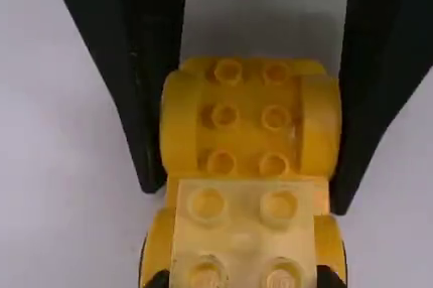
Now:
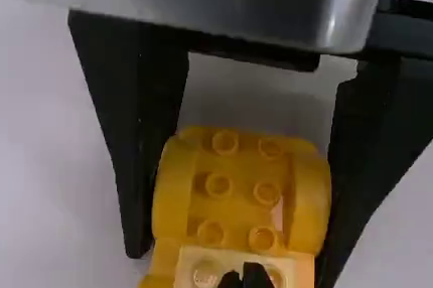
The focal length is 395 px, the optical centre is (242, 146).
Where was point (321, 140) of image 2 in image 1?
[332, 61]
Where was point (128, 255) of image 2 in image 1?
[144, 191]
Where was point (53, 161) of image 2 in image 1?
[65, 106]
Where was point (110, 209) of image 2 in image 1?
[124, 149]
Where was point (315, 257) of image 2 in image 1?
[329, 179]
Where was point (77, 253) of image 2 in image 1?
[97, 192]
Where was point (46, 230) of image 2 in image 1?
[66, 173]
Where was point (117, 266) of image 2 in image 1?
[136, 203]
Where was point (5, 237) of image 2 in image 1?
[29, 182]
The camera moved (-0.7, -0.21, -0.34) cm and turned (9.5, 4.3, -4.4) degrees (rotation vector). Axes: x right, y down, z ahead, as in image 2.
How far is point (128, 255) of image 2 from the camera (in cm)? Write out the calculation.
Match in image 1: (144, 191)
Lens distortion: small
Without the rotation = (144, 191) rotated by (-9.5, -4.3, 4.4) degrees = (102, 252)
Shift in x = 102 − 128 = -26 px
Pixels from centre = 102 − 242 = -140 px
Depth = (focal length × move right − pixels from centre × move ahead) / shift = (395 × (-0.7) − (-140) × (-0.34)) / (-26) = (-276.5 − 47.6) / (-26) = -324.1 / (-26) = 12.5 cm
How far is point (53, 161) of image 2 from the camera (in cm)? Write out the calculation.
Match in image 1: (65, 106)
Lens distortion: small
Without the rotation = (65, 106) rotated by (-9.5, -4.3, 4.4) degrees = (30, 156)
Shift in x = 30 − 53 = -23 px
Pixels from centre = 30 − 242 = -212 px
Depth = (focal length × move right − pixels from centre × move ahead) / shift = (395 × (-0.7) − (-212) × (-0.34)) / (-23) = (-276.5 − 72.08) / (-23) = -348.58 / (-23) = 15.2 cm
